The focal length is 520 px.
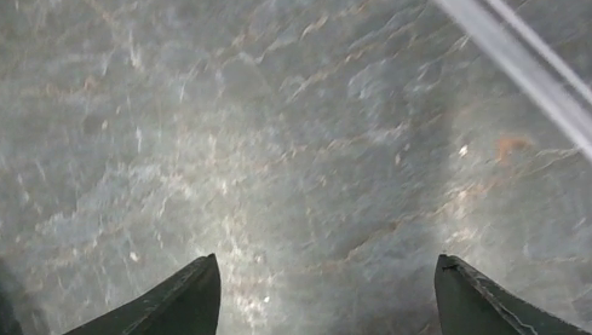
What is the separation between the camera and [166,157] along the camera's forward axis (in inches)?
11.26

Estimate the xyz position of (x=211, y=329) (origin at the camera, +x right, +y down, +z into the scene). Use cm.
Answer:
(-2.2, 4.3, 13.6)

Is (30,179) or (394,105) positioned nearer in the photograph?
(394,105)

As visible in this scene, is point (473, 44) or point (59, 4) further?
point (59, 4)

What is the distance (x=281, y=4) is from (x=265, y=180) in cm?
8.8

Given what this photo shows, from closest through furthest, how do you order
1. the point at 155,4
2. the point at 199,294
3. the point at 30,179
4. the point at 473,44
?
the point at 199,294
the point at 473,44
the point at 155,4
the point at 30,179

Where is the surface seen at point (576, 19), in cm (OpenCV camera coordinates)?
(12.9, -6.8, 23.6)

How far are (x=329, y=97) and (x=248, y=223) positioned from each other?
0.08 metres

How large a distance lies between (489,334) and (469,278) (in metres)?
0.02

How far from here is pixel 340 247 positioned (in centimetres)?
27.6

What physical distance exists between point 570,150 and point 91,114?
247 mm

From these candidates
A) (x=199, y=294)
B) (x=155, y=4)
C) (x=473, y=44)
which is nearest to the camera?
(x=199, y=294)

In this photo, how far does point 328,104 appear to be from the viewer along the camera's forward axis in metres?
0.26

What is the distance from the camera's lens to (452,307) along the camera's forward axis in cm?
12.6

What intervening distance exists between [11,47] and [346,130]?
0.18 meters

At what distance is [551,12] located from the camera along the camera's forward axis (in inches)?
9.35

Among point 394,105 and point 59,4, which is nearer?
point 394,105

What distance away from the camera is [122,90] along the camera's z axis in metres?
0.28

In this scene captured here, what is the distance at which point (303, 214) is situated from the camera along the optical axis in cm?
27.7

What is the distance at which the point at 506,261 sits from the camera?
26.1cm

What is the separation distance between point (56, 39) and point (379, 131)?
0.572ft

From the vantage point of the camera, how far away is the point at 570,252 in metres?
0.25

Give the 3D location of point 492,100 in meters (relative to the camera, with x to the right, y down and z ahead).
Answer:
(0.095, -0.032, 0.249)
